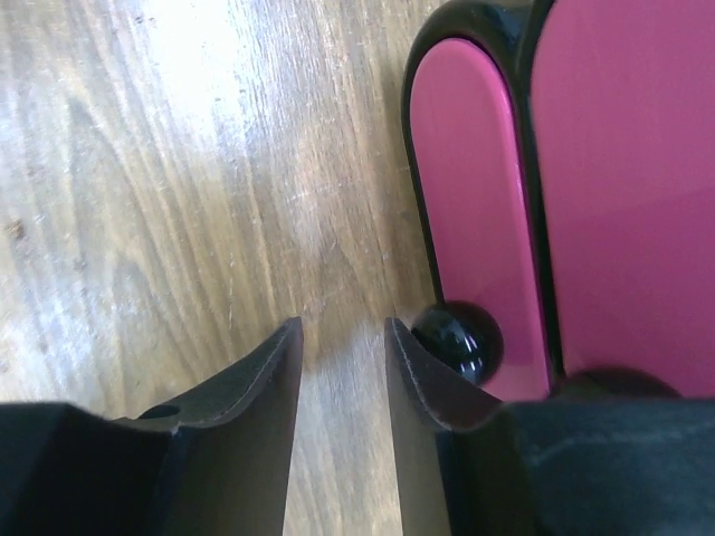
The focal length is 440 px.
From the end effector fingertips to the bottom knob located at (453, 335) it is 0.04 metres.
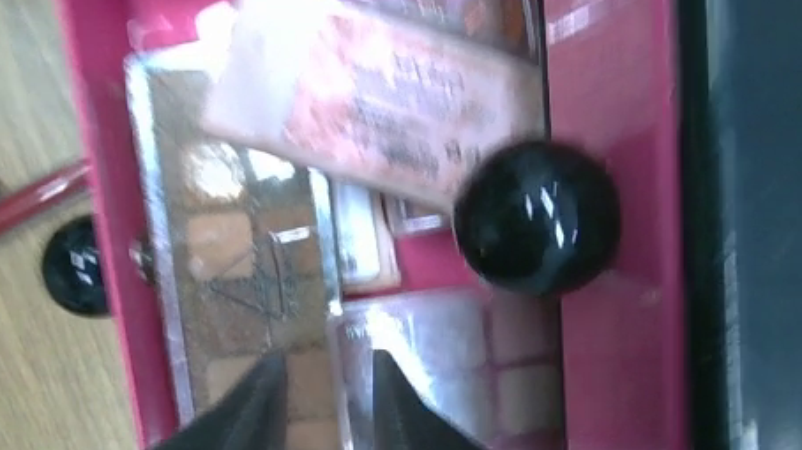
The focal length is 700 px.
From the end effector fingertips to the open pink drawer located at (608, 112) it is 0.07 metres.
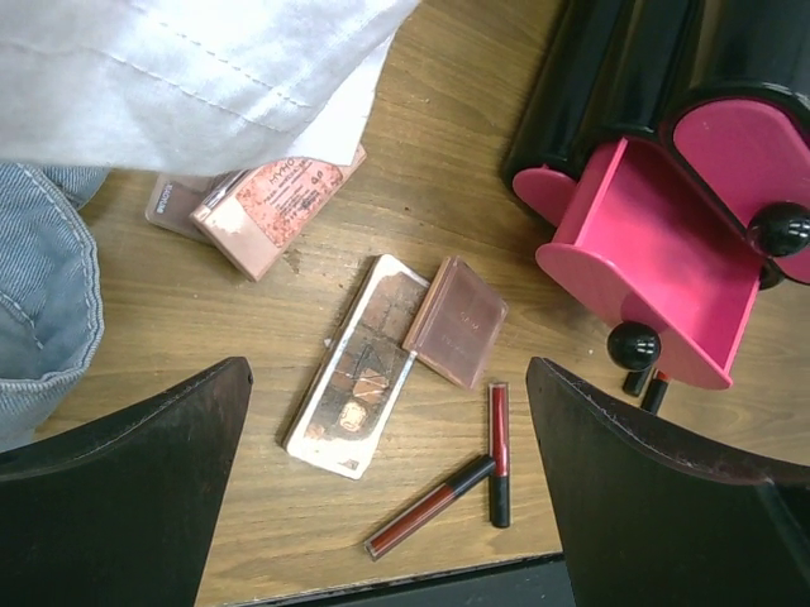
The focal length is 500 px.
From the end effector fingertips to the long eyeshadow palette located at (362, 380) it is 0.15 metres.
